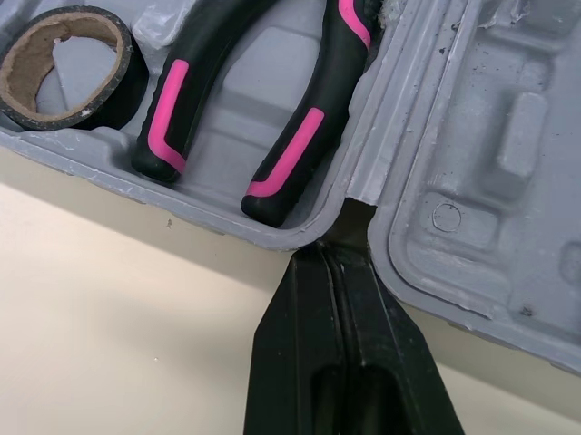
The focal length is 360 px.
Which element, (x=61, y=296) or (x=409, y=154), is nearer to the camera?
(x=409, y=154)

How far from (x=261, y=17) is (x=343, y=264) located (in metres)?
0.082

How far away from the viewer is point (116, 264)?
0.354 feet

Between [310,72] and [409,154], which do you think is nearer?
[409,154]

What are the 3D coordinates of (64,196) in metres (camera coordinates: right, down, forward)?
(-0.074, -0.007, 0.113)

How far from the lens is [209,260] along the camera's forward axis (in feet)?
0.345

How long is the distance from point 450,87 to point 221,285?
0.081 meters

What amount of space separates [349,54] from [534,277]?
76 mm

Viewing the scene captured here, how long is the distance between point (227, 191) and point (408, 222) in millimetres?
51

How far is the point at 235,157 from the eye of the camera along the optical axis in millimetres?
105

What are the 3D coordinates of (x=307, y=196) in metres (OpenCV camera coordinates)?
(0.003, -0.005, 0.093)

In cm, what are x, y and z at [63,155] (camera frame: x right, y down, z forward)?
(-5.9, -1.6, 9.0)

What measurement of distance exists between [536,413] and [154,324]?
10.6cm

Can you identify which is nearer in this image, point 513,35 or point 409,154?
point 409,154

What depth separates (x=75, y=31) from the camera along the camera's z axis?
109mm

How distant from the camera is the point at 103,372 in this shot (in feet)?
0.339

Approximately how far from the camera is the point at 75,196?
11.2cm

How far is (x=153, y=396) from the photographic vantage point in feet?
0.330

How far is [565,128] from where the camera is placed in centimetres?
10.1

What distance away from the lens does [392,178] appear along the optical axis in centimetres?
8.3

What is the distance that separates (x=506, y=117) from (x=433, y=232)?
0.038 metres
